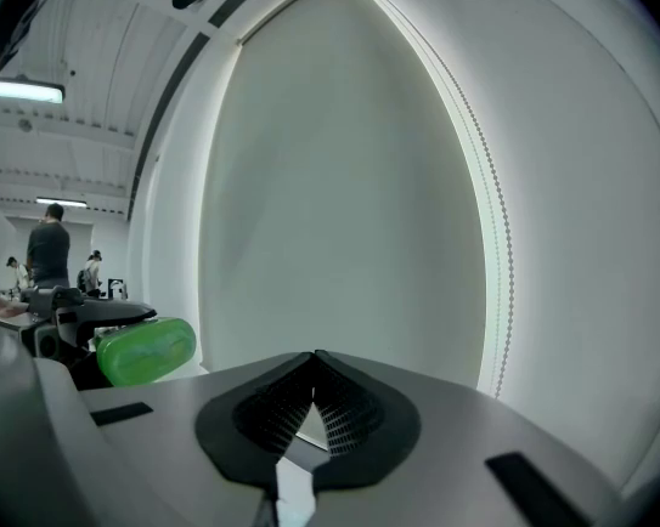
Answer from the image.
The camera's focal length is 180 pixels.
What is the direct line distance between the spot at pixel (280, 415) and the spot at pixel (349, 389), in millimetres? Reply in plain English.
The estimated distance from the spot at pixel (349, 389) to the spot at pixel (280, 415) is 35 mm.
What is the direct line distance between the spot at pixel (400, 413) and the spot at pixel (252, 383), in millimetres? Reply in plain English.
The estimated distance from the spot at pixel (252, 383) to the spot at pixel (400, 413) is 58 mm.
What is the direct line distance between the spot at pixel (263, 366) and the spot at pixel (281, 421), in millimetres? Reply in plain English.
The estimated distance from the spot at pixel (281, 421) to the spot at pixel (263, 366) is 29 mm.
What distance is the spot at pixel (400, 413) from the camera at, in millimetres? Reply in plain English.
The spot at pixel (400, 413) has a depth from the camera of 50 mm.
What's the camera's distance to the spot at pixel (281, 421), in millimetres? Reply in plain English.
The image puts the spot at pixel (281, 421) at a depth of 71 mm.
The spot at pixel (280, 415) or the spot at pixel (311, 356), farther from camera? Reply in plain English.
Of the spot at pixel (280, 415) and the spot at pixel (311, 356), the more remote from the camera is the spot at pixel (311, 356).
What's the depth to the spot at pixel (252, 383), in millimetres? Reply in plain English.
In this image, the depth of the spot at pixel (252, 383) is roughly 65 mm.
